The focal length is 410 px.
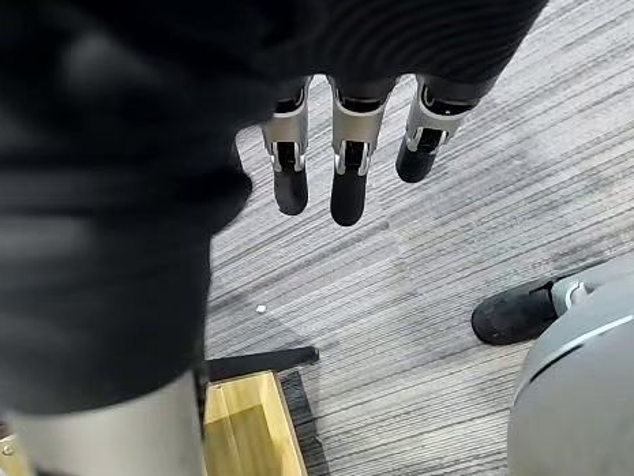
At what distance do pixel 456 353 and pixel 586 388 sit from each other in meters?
0.47

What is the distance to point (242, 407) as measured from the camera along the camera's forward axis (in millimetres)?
561

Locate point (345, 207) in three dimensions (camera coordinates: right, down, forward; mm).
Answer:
(13, -14, 189)

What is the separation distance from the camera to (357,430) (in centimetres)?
59.8

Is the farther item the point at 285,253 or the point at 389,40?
the point at 285,253

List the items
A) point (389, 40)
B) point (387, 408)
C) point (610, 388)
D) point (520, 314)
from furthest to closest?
point (387, 408) → point (520, 314) → point (610, 388) → point (389, 40)

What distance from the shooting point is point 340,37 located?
0.07 meters

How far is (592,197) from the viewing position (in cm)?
50.5

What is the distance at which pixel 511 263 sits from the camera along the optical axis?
1.761 feet

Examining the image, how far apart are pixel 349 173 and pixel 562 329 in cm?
10.0

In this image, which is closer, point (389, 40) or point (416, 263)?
point (389, 40)

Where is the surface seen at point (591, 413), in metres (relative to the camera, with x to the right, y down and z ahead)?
(0.074, 0.048, 0.111)

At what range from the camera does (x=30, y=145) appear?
41 millimetres

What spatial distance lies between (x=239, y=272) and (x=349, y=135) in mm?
609

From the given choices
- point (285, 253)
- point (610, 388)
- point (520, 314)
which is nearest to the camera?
point (610, 388)

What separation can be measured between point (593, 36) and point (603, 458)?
0.60 m

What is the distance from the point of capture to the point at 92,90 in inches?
1.60

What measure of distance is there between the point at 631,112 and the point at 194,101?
617 millimetres

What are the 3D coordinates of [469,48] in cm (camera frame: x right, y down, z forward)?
(2.8, -3.5, 7.6)

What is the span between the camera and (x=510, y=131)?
55.8cm

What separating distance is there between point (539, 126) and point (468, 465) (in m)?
0.45

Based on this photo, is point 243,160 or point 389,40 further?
point 243,160

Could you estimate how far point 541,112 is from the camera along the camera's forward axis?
544mm
